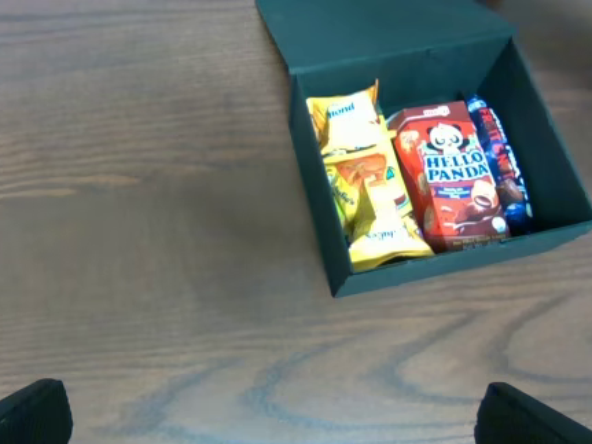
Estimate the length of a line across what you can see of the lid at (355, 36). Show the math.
Physical size ≈ 18.7 cm
Edges: (272, 36), (485, 36)
Size in pixels = 485 - 272 = 213 px
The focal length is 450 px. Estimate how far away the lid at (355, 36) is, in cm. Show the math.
Depth = focal length · physical size / size in pixels = 450 · 18.7 / 213 = 39.5 cm
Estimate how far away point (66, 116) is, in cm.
45.5
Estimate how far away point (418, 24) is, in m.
0.404
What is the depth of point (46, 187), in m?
0.432
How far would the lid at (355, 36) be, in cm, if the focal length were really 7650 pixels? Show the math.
Depth = focal length · physical size / size in pixels = 7650 · 18.7 / 213 = 671.6 cm
